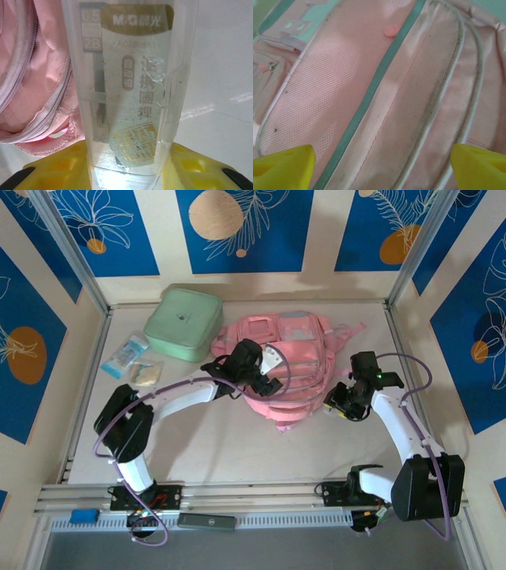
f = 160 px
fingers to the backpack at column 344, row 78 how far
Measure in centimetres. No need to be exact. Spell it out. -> Nine centimetres.
